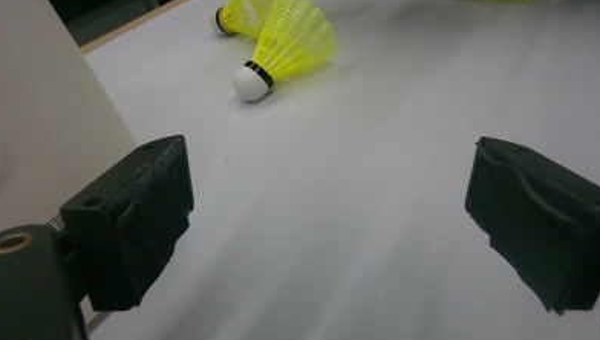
Operator: Which has more distance from the camera: pixel (504, 322) or pixel (228, 28)?
Robot: pixel (228, 28)
Operator: depth from camera for pixel (384, 58)
Robot: around 269 millimetres
Operator: Can you measure pixel (504, 322) to pixel (571, 32)?
Robot: around 254 millimetres
Operator: Where along the depth axis is pixel (571, 32), counting from the camera?
Robot: around 255 millimetres
